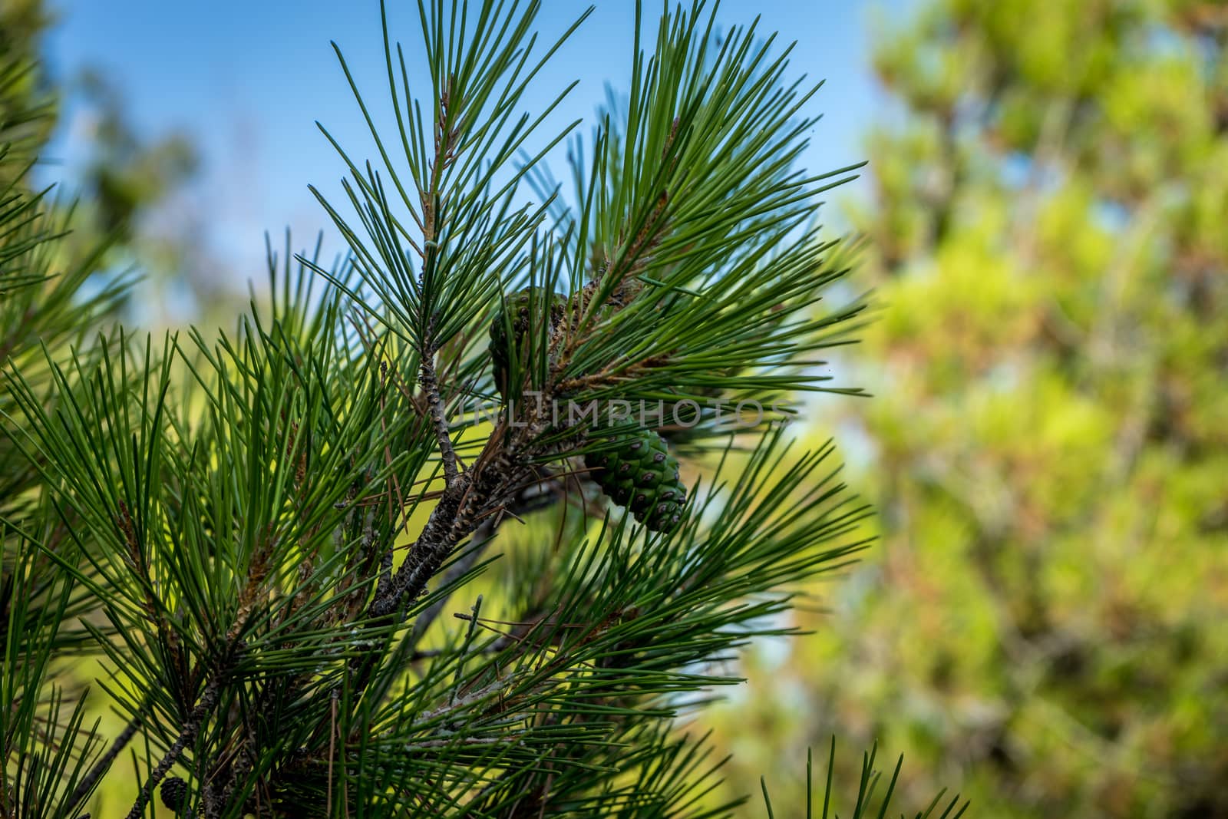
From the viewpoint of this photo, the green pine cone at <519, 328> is 58 centimetres away.
